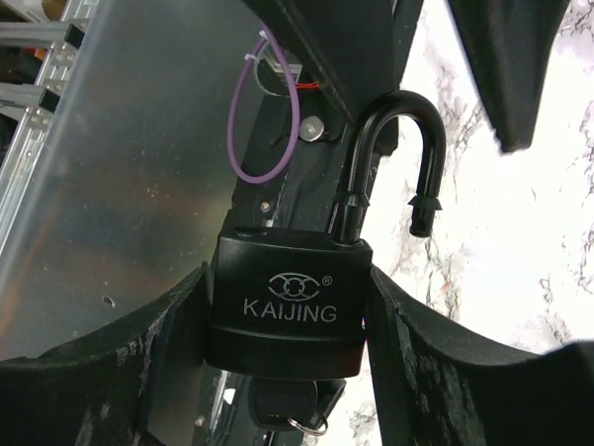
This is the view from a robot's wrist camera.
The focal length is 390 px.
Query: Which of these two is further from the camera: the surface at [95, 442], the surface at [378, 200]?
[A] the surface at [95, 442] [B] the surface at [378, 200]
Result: [B] the surface at [378, 200]
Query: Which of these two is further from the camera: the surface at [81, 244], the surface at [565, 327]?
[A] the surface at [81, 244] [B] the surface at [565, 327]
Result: [A] the surface at [81, 244]
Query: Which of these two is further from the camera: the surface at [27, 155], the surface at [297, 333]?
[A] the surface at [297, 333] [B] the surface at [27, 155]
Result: [B] the surface at [27, 155]
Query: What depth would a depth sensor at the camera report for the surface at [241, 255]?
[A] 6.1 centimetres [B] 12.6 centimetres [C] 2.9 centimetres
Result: [B] 12.6 centimetres
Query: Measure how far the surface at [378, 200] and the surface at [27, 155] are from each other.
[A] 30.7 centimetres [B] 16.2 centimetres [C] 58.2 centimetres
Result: [C] 58.2 centimetres
